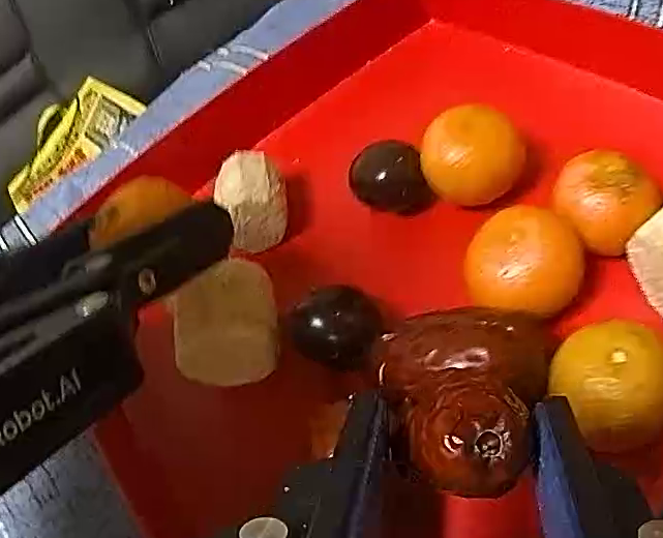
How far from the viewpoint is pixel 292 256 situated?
9.32 inches

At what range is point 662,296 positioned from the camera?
15.5 cm

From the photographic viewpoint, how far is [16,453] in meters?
0.097

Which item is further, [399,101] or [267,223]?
[399,101]

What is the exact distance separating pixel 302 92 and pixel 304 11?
0.306 feet

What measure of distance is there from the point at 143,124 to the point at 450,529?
0.862 ft

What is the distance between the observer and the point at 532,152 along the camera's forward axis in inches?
8.85

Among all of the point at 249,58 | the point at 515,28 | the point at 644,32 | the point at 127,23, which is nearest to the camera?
the point at 644,32

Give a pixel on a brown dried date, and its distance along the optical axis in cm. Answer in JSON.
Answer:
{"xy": [463, 429], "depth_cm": 10.8}

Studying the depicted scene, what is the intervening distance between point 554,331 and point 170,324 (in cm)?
14.1

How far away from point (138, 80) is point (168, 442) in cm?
94.4

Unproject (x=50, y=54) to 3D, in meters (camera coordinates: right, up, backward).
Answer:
(-0.506, 0.361, -0.990)

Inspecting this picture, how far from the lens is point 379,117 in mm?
272

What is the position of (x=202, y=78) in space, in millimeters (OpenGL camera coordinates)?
(-76, 106, -343)

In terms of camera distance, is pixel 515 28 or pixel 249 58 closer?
pixel 515 28

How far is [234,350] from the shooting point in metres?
0.191

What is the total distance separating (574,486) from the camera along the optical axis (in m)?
0.084

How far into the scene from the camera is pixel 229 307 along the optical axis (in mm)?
192

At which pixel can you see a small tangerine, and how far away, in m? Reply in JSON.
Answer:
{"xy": [613, 383], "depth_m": 0.132}
